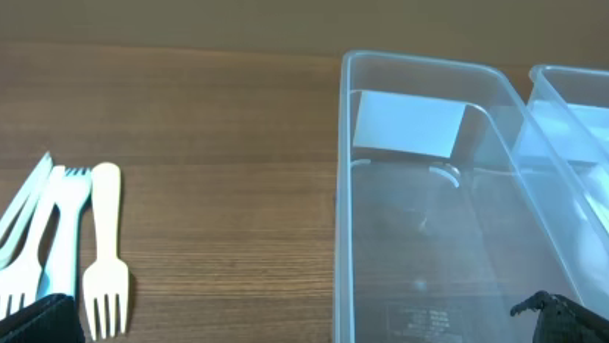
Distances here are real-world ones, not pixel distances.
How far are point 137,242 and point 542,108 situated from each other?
0.327 meters

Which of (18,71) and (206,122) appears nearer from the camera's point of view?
(206,122)

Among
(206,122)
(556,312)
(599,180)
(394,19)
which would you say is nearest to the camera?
(556,312)

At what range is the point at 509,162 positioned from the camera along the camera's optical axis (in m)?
0.376

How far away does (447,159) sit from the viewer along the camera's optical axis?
1.424ft

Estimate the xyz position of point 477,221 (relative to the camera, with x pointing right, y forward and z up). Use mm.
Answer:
(137, 380, -39)

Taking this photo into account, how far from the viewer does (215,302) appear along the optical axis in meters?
0.296

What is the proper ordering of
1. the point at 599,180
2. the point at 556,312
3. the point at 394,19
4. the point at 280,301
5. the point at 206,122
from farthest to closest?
the point at 394,19 → the point at 206,122 → the point at 599,180 → the point at 280,301 → the point at 556,312

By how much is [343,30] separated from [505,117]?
283 millimetres

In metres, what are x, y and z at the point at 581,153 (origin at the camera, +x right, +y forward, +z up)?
(0.201, 0.342, 0.013)

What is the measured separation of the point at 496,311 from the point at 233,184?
21.3cm

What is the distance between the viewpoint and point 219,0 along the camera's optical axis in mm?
563

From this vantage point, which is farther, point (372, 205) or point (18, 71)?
point (18, 71)

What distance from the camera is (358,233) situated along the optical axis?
356 mm

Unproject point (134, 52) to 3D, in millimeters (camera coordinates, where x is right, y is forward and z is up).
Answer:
(-204, 569, 144)

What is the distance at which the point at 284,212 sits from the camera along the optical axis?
367 mm

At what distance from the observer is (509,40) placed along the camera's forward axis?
0.622m

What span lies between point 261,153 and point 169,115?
107mm

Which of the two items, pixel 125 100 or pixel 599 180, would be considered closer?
pixel 599 180

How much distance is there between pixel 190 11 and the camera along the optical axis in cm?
56.8

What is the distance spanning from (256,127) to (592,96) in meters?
0.304

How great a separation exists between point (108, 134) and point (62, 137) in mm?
37

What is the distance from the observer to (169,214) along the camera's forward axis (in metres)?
0.354
